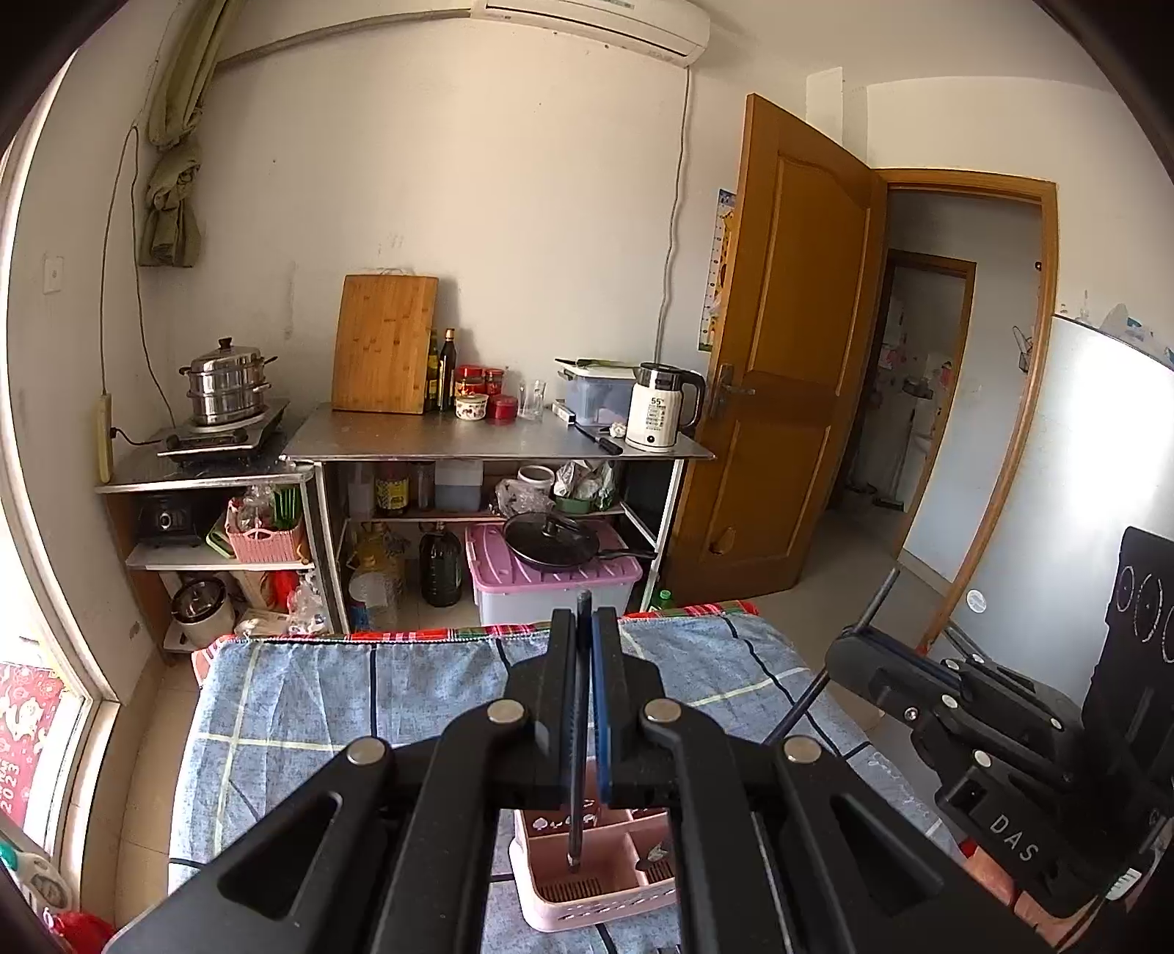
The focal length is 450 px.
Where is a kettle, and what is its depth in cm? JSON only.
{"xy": [654, 415], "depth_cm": 121.2}
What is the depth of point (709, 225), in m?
1.433
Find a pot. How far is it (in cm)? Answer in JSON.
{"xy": [226, 379], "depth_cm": 86.6}
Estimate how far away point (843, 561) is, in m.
2.319
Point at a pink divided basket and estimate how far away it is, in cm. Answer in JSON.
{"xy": [564, 892], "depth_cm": 26.1}
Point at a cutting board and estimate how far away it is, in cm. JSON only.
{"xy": [385, 312], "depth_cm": 120.1}
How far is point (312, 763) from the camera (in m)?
0.328
